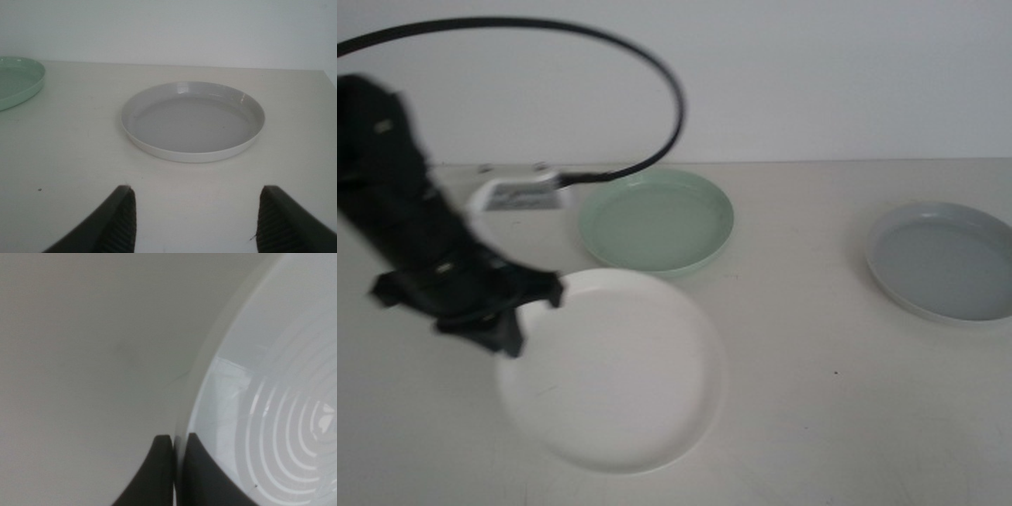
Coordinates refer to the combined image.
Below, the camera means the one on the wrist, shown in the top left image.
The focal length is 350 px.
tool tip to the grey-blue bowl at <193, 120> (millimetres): 354
